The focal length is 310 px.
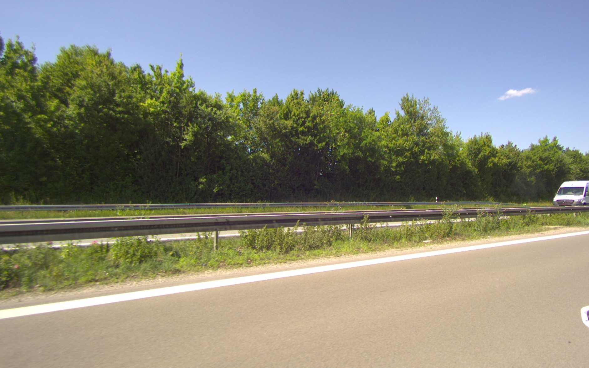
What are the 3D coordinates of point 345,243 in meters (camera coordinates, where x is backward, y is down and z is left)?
(-7.59, 1.42, -1.26)

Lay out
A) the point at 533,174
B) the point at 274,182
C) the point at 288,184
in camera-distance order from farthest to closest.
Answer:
the point at 533,174 > the point at 288,184 > the point at 274,182

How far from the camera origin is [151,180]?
86.6 ft

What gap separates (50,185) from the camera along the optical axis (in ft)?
76.5

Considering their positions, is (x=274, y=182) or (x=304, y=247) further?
(x=274, y=182)

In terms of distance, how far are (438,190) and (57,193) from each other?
147 ft

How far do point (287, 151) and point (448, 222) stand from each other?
930 inches

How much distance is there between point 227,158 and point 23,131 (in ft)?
49.2

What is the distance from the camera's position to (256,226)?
290 inches

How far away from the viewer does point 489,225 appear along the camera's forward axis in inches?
461

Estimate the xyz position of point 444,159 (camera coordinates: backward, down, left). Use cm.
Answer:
(-4587, -347, -2238)

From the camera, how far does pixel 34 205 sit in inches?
758

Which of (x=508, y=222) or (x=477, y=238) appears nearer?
(x=477, y=238)

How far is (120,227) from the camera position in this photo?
582cm

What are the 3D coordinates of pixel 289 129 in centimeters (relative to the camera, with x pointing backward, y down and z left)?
(-3247, -553, 52)

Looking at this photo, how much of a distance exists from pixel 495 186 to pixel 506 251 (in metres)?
55.3

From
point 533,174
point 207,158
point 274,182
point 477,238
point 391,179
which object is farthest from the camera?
point 533,174

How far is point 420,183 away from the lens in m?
43.7

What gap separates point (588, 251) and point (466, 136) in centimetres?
6206

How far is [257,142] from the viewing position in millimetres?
36471

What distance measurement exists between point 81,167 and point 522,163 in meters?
69.6

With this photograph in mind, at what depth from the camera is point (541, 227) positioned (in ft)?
39.5

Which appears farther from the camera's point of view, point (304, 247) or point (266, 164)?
point (266, 164)
